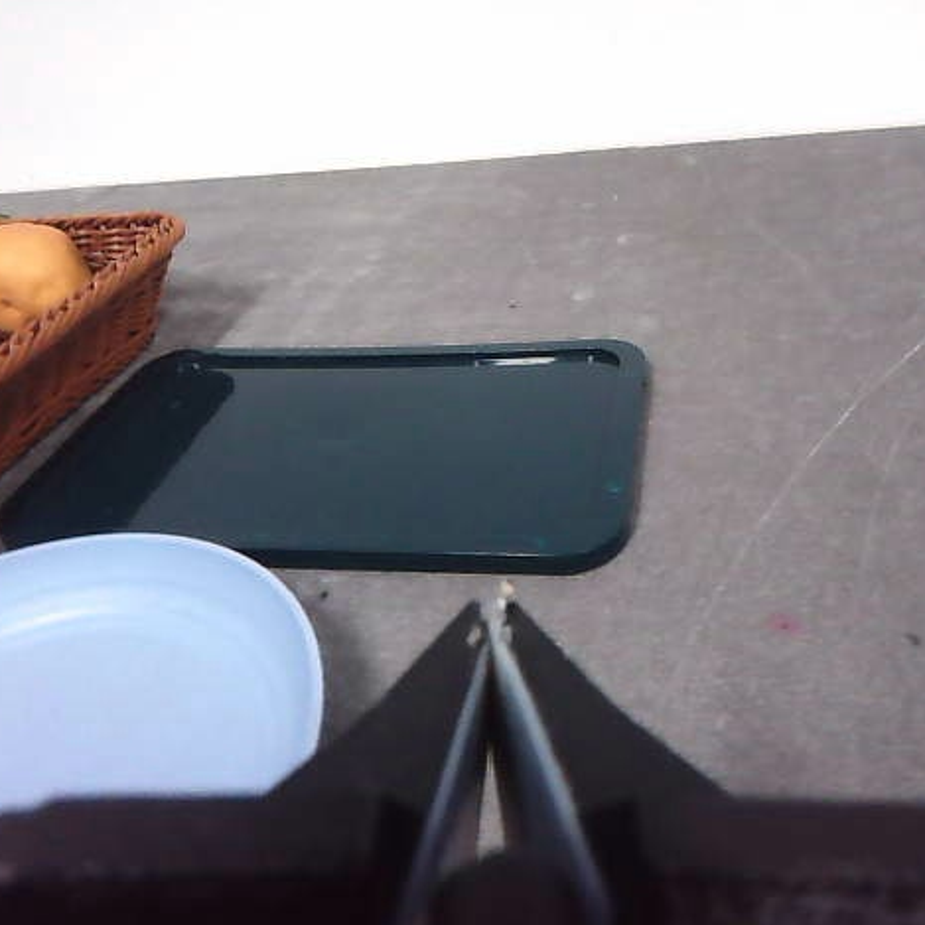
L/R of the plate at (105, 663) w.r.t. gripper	left
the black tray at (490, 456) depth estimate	37 cm
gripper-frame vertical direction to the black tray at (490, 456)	down
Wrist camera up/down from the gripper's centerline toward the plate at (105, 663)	down
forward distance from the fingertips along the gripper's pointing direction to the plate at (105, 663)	15 cm
